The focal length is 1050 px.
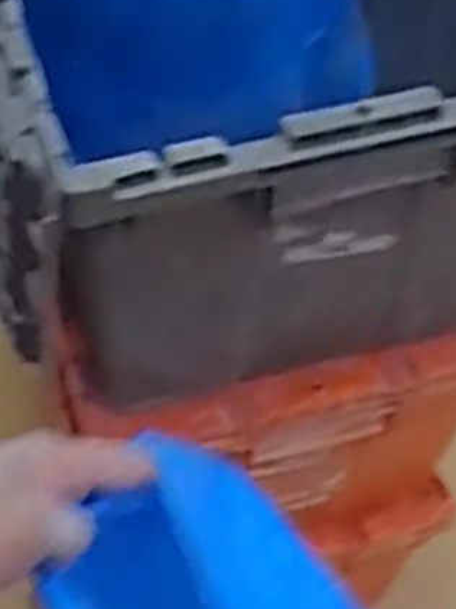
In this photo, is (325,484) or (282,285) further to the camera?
(325,484)

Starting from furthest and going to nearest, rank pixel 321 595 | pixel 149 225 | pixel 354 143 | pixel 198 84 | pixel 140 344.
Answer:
pixel 198 84, pixel 140 344, pixel 149 225, pixel 354 143, pixel 321 595

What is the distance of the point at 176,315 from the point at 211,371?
0.280 feet

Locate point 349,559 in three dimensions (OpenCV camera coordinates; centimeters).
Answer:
(14.1, 29.5, 121.1)

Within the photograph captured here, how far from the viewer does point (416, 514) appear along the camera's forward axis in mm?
1213

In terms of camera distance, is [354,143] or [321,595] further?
[354,143]

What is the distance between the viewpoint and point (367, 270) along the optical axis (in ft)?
2.754

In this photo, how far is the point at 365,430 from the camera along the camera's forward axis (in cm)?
98.1

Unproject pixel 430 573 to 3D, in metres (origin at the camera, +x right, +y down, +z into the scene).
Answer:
(0.370, 0.493, 1.916)

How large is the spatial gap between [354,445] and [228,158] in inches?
17.10

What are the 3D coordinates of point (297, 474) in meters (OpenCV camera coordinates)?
(0.070, 0.170, 1.051)

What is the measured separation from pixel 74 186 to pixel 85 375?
32.1cm

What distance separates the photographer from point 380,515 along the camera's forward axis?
1.201 metres

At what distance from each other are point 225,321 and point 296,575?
1.416ft

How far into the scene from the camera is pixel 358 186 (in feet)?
2.348

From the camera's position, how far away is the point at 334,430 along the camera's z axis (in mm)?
964

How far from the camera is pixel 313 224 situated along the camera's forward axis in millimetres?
772

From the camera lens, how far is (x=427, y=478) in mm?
1202

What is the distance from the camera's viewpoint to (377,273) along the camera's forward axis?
2.778ft

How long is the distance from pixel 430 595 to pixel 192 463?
1585mm

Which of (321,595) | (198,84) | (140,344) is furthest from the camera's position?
(198,84)

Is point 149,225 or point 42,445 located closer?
point 42,445

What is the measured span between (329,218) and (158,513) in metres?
0.377
